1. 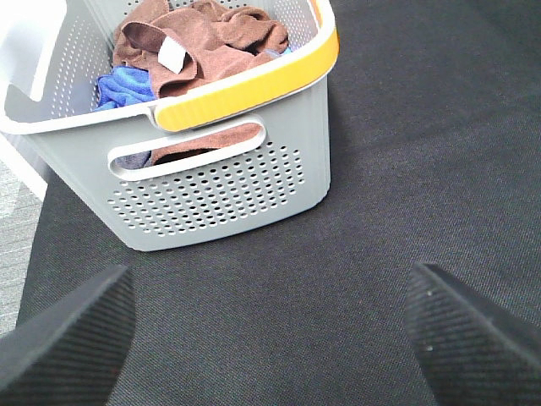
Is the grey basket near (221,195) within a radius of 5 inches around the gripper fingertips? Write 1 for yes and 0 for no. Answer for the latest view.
0
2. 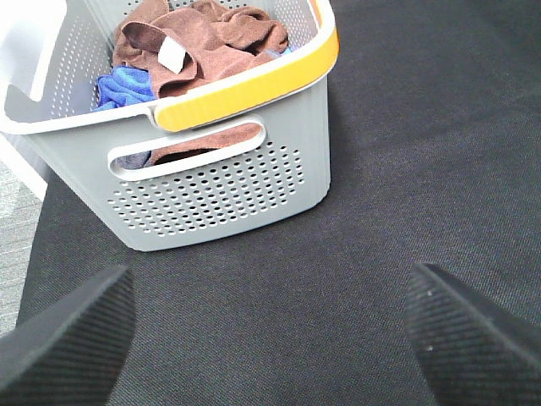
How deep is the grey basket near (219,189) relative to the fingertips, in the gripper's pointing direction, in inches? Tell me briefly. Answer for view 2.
9.5 inches.
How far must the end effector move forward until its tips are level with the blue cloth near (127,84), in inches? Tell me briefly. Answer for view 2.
15.7 inches in the pointing direction.
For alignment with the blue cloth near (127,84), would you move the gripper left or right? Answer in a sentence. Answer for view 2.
I'm going with left.
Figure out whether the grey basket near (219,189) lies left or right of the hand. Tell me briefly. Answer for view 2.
Looks like left.
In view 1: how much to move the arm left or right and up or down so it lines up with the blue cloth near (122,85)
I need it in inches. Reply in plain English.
6.5 inches left and 0.3 inches up in the gripper's own frame.
